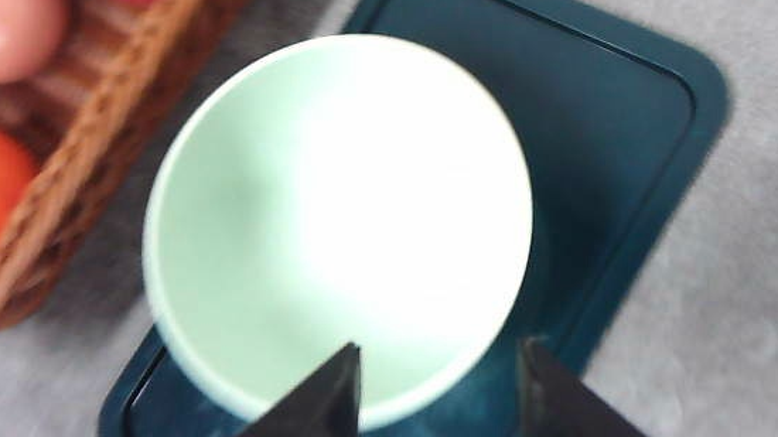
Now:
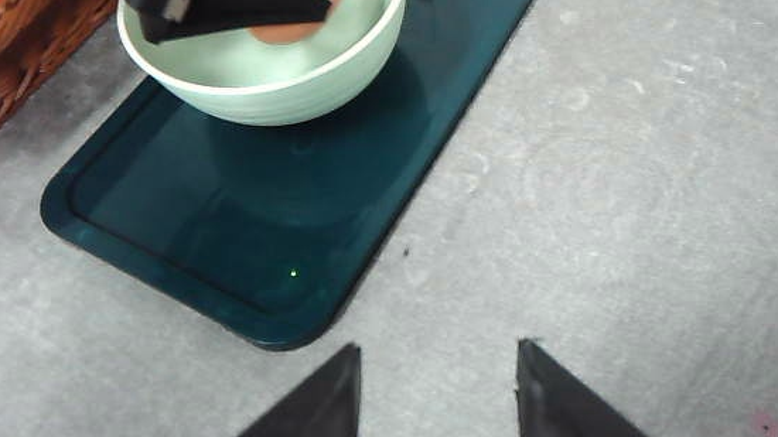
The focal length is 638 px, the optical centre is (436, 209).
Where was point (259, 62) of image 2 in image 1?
[333, 253]
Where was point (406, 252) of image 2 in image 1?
out of view
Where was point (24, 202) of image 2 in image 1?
[82, 413]
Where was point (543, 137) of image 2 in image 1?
[708, 402]
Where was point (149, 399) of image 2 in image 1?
out of view
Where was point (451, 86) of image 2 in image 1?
[583, 310]
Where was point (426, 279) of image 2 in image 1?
out of view
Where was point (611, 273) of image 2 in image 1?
out of view
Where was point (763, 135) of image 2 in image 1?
out of view
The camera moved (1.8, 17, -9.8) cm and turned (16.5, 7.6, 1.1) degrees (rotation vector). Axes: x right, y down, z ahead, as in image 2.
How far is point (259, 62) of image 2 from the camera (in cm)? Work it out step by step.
Match in image 1: (333, 253)
Lens distortion: small
Corrected for the turn = (333, 253) rotated by (-16.5, -7.6, -1.1) degrees = (236, 455)
Disparity in y = 455 - 62 = 393 px
Pixels from centre = 455 - 209 = 246 px
Depth = (focal length * move down - pixels from centre * move ahead) / disparity = (638 * 17 - 246 * (-9.8)) / 393 = (10846 - (-2410.8)) / 393 = 13256.8 / 393 = 33.7 cm
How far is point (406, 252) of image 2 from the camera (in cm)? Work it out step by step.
Match in image 1: out of view, so can't triangulate
Depth by eye: about 29.0 cm
